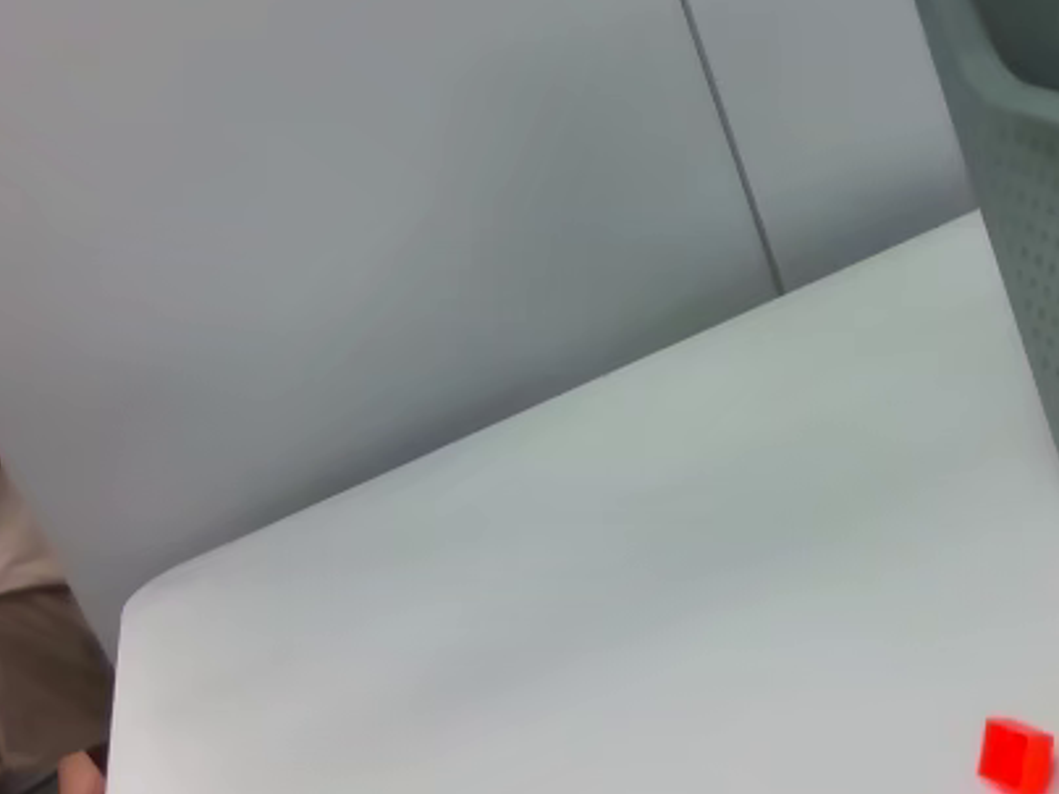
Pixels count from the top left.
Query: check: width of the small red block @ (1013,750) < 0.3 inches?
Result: no
